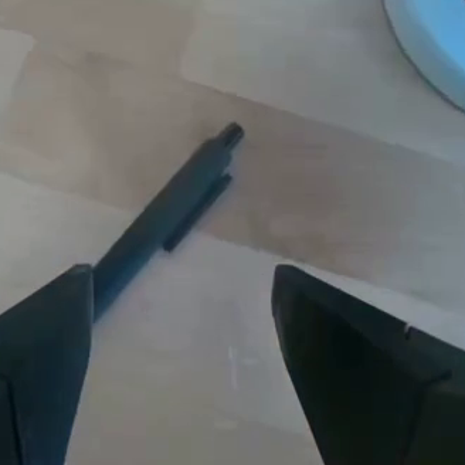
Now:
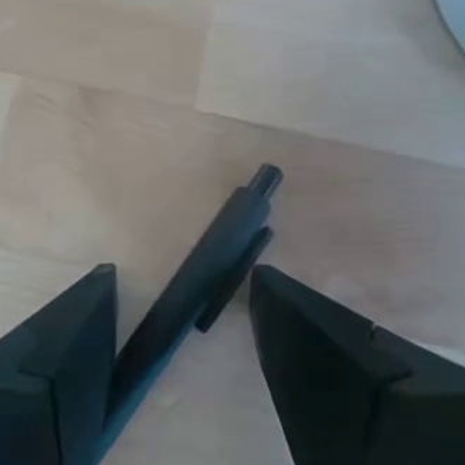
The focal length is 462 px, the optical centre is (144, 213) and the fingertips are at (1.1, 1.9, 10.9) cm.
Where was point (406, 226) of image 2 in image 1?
[339, 182]
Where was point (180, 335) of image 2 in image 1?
[148, 253]
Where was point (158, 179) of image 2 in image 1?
[141, 128]
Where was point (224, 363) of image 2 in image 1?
[185, 277]
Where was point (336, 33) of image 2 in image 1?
[301, 27]
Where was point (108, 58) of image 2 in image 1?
[110, 31]
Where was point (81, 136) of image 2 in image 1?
[82, 90]
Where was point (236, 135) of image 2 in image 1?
[210, 99]
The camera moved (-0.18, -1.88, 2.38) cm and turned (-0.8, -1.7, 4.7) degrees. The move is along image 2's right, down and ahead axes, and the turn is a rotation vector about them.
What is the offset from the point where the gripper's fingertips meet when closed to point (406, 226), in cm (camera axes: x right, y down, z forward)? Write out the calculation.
Match in image 1: (339, 182)
Lens distortion: small
Without the rotation = (339, 182) rotated by (0.8, 1.7, -4.7) degrees = (352, 158)
Shift in y = 158 - 226 = -68 px
Pixels from centre = 158 - 213 = -55 px
Depth = (focal length · move down - pixels from centre · move ahead) / shift = (462 · (-1.88) - (-55) · 2.38) / (-68) = (-868.56 - (-130.9)) / (-68) = -737.66 / (-68) = 10.8 cm
Right of the camera = (x - centre x) · depth / focal length = (406 - 144) · 10.8 / 462 = 6.1 cm
Down from the camera = (y - centre y) · depth / focal length = (226 - 213) · 10.8 / 462 = 0.3 cm
From the fingertips = (right, down, depth) - fingertips = (6.1, 0.3, 10.8) - (1.1, 1.9, 10.9) = (5.0, -1.6, -0.1) cm
Between the fingers? no
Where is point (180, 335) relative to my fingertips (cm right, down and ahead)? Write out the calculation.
Match in image 1: (148, 253)
Lens distortion: small
Without the rotation = (148, 253) rotated by (0.8, 1.7, -4.7) degrees = (165, 246)
Shift in y = 246 - 335 = -89 px
Pixels from centre = 246 - 213 = 33 px
Depth = (focal length · move down - pixels from centre · move ahead) / shift = (462 · (-1.88) - 33 · 2.38) / (-89) = (-868.56 - 78.54) / (-89) = -947.1 / (-89) = 10.6 cm
Right of the camera = (x - centre x) · depth / focal length = (180 - 144) · 10.6 / 462 = 0.8 cm
Down from the camera = (y - centre y) · depth / focal length = (335 - 213) · 10.6 / 462 = 2.8 cm
From the fingertips = (right, down, depth) - fingertips = (0.8, 2.8, 10.6) - (1.1, 1.9, 10.9) = (-0.3, 0.9, -0.3) cm
Between the fingers? yes
